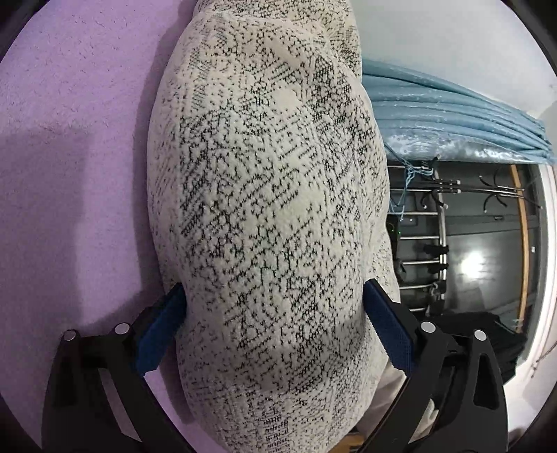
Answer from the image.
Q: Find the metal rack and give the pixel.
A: (442, 228)
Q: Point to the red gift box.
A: No red gift box in this image
